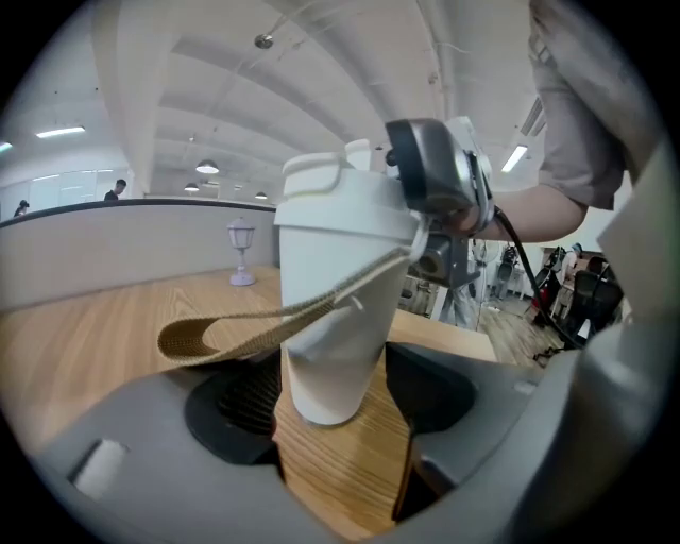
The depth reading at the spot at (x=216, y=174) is 4.622 m.
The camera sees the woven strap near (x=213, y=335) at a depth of 0.209 m.
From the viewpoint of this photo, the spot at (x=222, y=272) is 0.507 m away.
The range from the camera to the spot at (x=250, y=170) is 5.529 m.
